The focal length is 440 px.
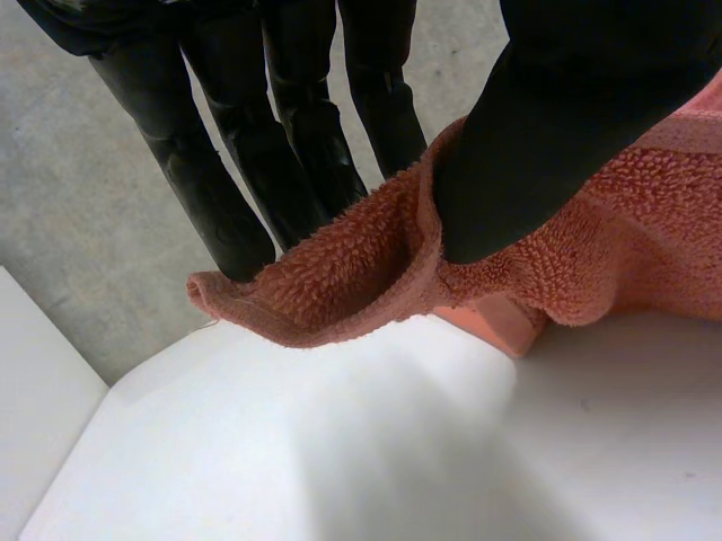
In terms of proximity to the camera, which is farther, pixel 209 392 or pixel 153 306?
pixel 153 306

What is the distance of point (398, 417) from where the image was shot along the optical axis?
0.260 m

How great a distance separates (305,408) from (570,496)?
0.196 meters

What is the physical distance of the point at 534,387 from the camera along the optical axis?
227 millimetres

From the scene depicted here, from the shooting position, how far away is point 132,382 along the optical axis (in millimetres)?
604

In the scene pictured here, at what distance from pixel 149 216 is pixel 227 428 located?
386mm

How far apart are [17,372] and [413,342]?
1.512ft

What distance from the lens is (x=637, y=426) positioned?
0.179 metres

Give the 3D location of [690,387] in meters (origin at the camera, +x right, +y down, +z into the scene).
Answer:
(0.137, 0.047, 0.183)

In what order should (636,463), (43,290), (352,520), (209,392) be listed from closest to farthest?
1. (636,463)
2. (352,520)
3. (209,392)
4. (43,290)

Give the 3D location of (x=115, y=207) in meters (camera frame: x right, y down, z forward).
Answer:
(-0.340, -0.092, 0.606)

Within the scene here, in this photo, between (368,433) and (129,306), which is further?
(129,306)

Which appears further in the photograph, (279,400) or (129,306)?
(129,306)

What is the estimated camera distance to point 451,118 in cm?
69.3

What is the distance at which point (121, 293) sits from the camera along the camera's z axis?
0.634m

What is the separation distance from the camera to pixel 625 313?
239 mm

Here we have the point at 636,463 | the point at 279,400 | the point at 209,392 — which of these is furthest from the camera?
the point at 209,392

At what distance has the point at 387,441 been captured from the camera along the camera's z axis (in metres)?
0.248

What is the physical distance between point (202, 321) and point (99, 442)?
0.229 meters

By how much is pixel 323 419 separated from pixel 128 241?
467mm

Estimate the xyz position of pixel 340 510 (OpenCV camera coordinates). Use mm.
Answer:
(-11, 118, 220)

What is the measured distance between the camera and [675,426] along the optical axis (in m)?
0.172

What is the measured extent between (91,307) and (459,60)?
656 mm
